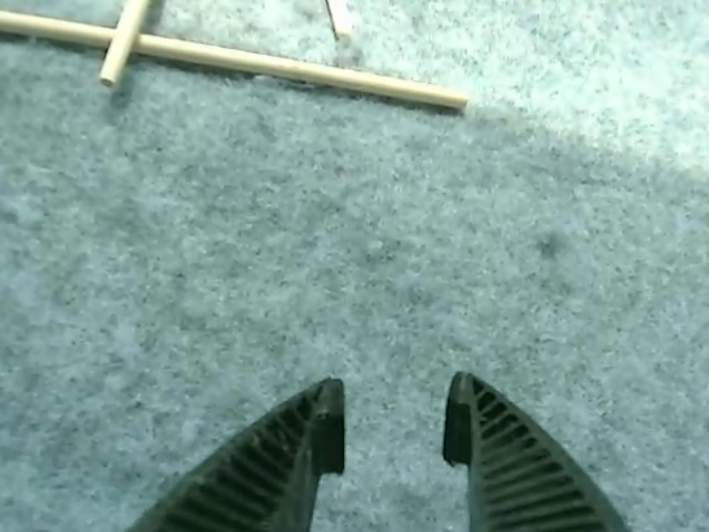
Of the surface at 61,70 and the surface at 78,471, nearest the camera position is the surface at 78,471.
Of the two, the surface at 56,509 and the surface at 23,60, the farther is the surface at 23,60.
Judging by eye, the surface at 496,83 is 19.2 cm from the camera.
When the surface at 396,509 and the surface at 648,334 are compared by distance to the camera, the closer is the surface at 396,509.
A string stretched from the surface at 648,334 to the surface at 23,60 would measure 19.7 cm.
